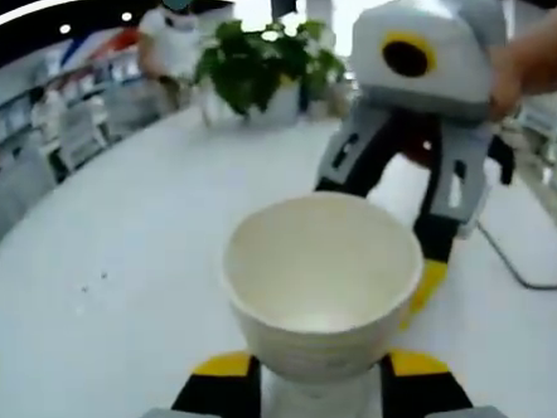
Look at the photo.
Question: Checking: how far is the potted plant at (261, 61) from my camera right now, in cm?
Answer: Roughly 53.7 cm from the viewpoint.

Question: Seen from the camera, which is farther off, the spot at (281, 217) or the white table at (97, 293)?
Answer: That would be the white table at (97, 293).

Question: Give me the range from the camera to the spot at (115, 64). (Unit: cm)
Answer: I'd estimate 369.5 cm.

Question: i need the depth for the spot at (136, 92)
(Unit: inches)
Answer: The spot at (136, 92) sits about 142.2 in away.

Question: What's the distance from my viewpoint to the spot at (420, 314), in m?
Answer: It's 0.194 m away.

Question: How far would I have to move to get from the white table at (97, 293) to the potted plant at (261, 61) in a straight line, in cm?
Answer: Straight line: 53.9 cm.

